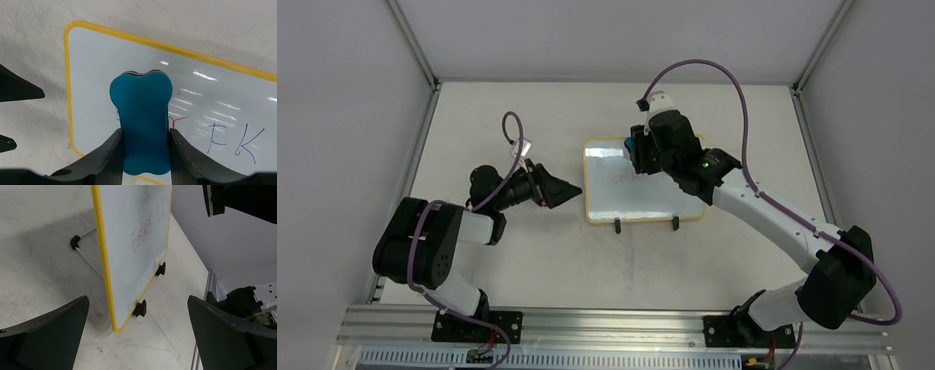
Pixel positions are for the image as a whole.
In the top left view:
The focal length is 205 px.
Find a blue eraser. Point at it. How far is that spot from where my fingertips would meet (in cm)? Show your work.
Where the fingertips would meet: pixel (146, 134), depth ≈ 14.9 cm
Blue eraser: pixel (140, 102), depth ≈ 13.3 cm
Ahead = object depth - fingertip depth = 13.3 - 14.9 = -1.6 cm
Right of the fingertips ≈ -0.4 cm
Down from the fingertips ≈ -2.3 cm
Straight-line distance = sqrt(ahead^2 + right^2 + down^2) = sqrt((-1.6)^2 + (-0.4)^2 + (-2.3)^2) = 2.8 cm
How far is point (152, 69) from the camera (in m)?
0.22
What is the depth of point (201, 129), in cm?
24.8
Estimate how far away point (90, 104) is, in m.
0.27
